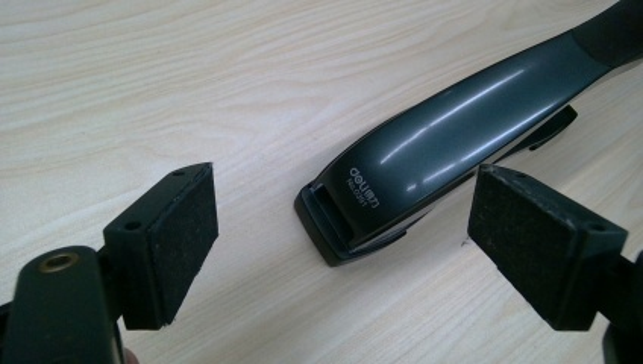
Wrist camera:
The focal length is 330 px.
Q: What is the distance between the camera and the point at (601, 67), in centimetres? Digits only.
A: 15.7
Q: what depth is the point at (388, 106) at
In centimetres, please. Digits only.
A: 23.6
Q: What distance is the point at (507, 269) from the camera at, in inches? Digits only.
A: 3.4
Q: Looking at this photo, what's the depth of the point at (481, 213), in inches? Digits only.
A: 3.8
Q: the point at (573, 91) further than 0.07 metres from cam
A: yes
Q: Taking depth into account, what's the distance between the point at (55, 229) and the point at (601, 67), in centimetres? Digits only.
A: 27.7
